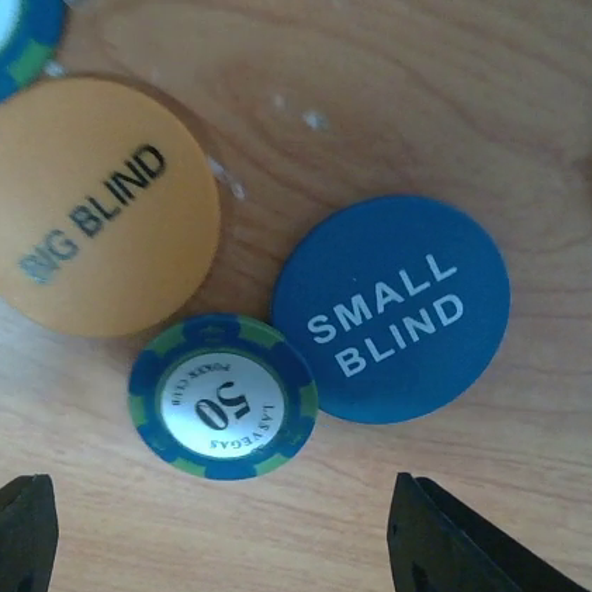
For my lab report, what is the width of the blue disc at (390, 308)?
Probably around 0.044 meters.

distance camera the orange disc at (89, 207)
It's roughly 0.102 meters from the lens.

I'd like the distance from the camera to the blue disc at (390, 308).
The depth is 0.111 meters.

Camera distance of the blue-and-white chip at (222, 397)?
About 0.115 meters from the camera.

